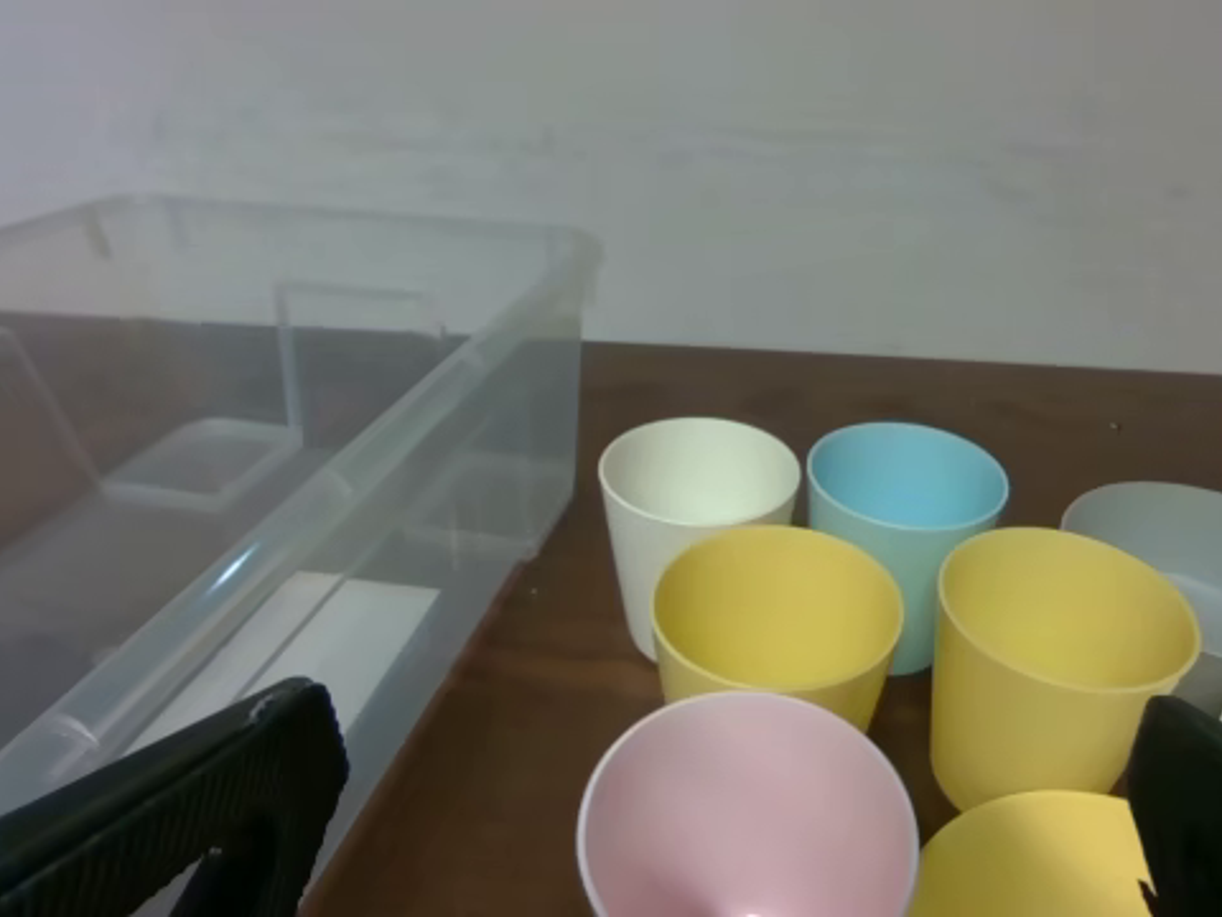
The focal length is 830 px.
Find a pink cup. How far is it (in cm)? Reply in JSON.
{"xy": [744, 816], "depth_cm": 23.0}
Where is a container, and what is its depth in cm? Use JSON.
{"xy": [248, 393], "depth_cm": 46.8}
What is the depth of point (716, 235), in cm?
57.2
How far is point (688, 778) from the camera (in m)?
0.219
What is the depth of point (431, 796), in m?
0.284
